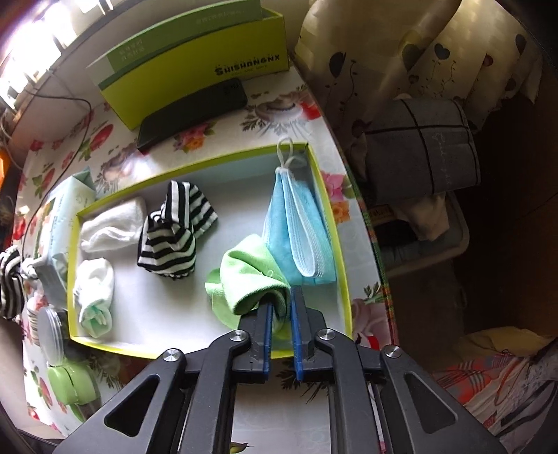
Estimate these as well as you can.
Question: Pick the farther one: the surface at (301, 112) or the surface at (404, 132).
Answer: The surface at (404, 132).

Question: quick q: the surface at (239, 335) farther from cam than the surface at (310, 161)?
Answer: No.

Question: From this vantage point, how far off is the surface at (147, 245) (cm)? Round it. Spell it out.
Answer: Fifteen centimetres.

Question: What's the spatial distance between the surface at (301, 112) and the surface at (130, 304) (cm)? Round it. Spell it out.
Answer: Twenty-eight centimetres.

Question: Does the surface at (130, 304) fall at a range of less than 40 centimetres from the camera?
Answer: Yes.

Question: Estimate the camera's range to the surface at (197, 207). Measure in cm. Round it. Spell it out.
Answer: Sixteen centimetres.

